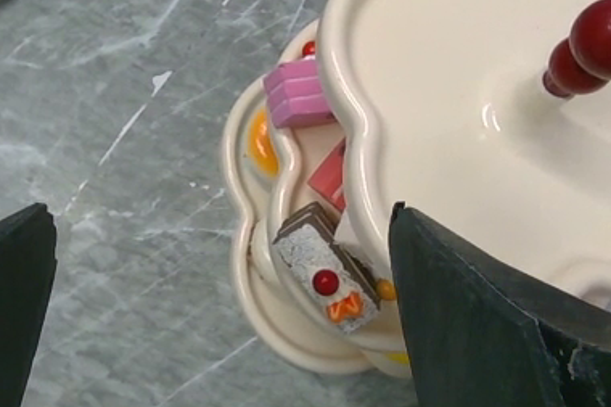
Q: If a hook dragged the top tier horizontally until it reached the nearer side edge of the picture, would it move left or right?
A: Right.
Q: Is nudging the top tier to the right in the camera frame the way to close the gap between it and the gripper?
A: No.
